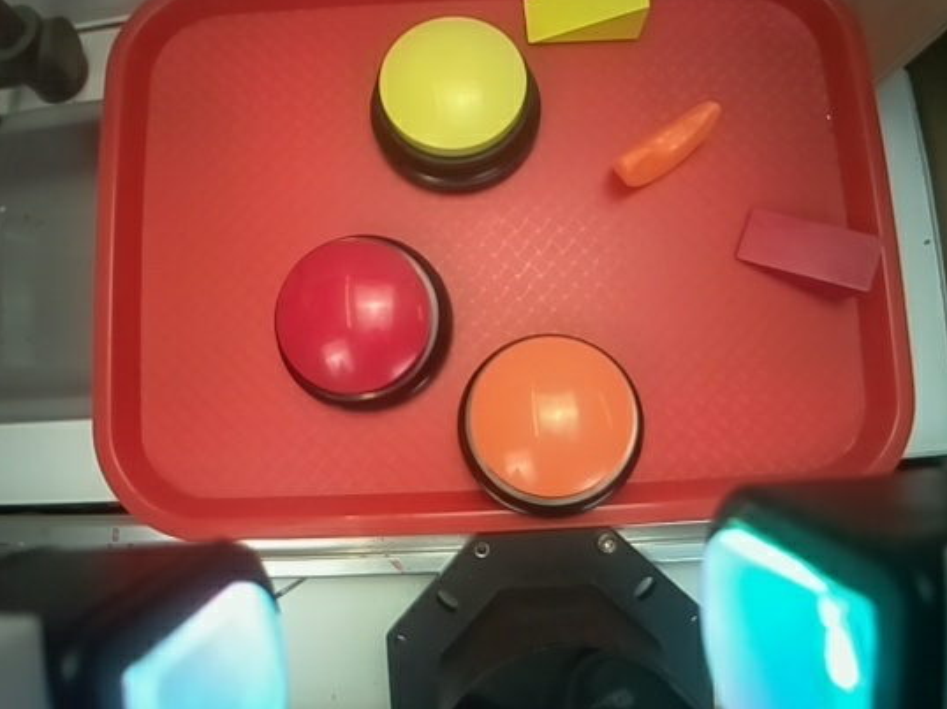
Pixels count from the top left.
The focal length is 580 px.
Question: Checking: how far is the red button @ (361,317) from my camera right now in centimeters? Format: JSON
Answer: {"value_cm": 26.0}

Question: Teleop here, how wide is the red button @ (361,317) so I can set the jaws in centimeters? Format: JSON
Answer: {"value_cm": 8.0}

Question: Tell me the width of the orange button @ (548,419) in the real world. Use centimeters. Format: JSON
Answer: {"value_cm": 7.9}

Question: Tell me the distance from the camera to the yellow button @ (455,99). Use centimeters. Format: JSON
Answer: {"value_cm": 27.4}

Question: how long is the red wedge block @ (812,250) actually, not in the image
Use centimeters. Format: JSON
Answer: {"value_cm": 6.6}

